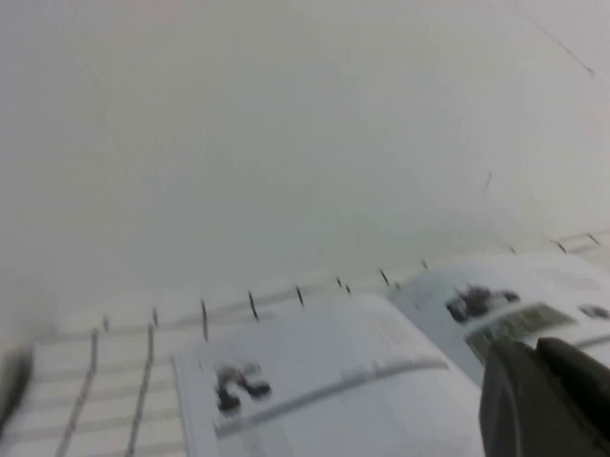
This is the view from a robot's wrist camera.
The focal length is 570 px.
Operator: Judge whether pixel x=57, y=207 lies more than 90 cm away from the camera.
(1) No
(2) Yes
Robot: (1) No
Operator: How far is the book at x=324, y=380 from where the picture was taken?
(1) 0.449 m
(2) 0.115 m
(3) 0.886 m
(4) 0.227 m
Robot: (1) 0.449 m
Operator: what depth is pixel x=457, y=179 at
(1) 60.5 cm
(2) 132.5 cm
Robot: (1) 60.5 cm
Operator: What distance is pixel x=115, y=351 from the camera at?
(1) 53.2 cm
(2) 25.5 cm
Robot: (1) 53.2 cm
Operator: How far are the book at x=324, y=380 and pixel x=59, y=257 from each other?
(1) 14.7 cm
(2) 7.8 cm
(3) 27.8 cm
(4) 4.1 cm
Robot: (3) 27.8 cm
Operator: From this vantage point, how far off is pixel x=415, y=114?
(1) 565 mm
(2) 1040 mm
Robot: (1) 565 mm
